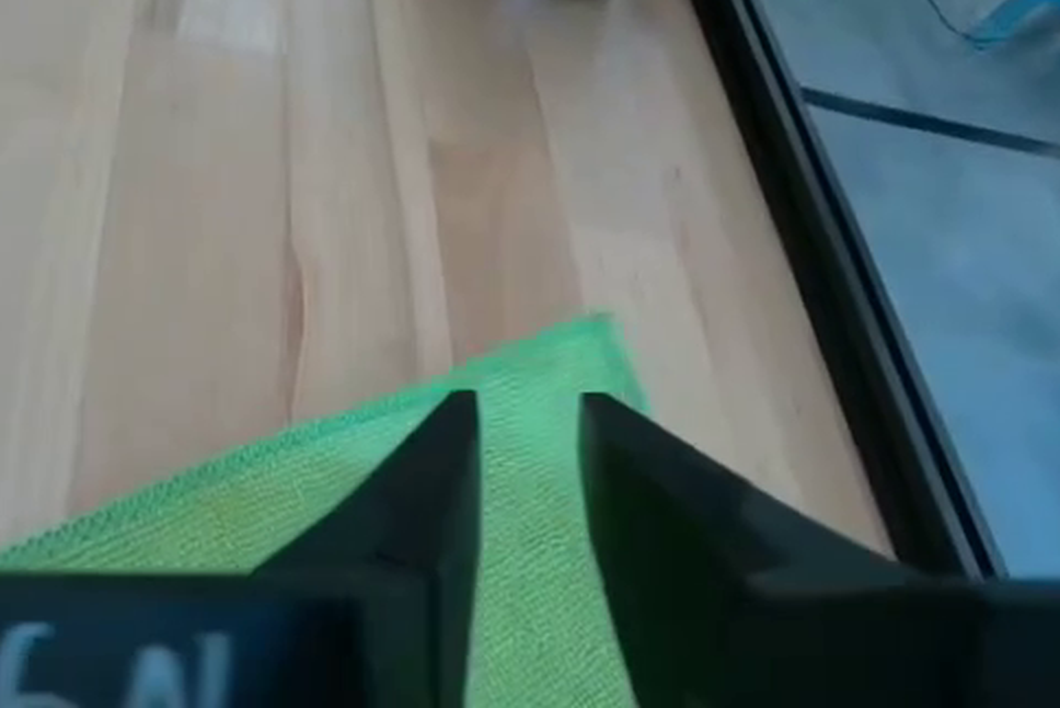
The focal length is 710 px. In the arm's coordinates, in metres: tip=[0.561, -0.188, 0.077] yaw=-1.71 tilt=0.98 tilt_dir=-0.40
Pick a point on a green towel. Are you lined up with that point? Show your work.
Green towel: at (202, 522)
Spot straight below the gripper: (380, 553)
Error right in the image ~ -0.041 m
Error up in the image ~ 0.002 m
Image right, in the arm's axes = (cos(yaw), sin(yaw)) = (cos(-1.71), sin(-1.71)) = (-0.139, -0.990)
Image up, in the arm's axes = (-sin(yaw), cos(yaw)) = (0.990, -0.139)
Move = error right * image right + error up * image up = -0.041 * (-0.139, -0.990) + 0.002 * (0.990, -0.139) = (0.008, 0.040) m
Target = tip + move = (0.561, -0.188) + (0.008, 0.040) = (0.569, -0.148) m
Distance to move = sqrt(0.008**2 + 0.040**2) = 0.041 m
Lined up (within 0.02 m)? 0.041 >= 0.02, so no
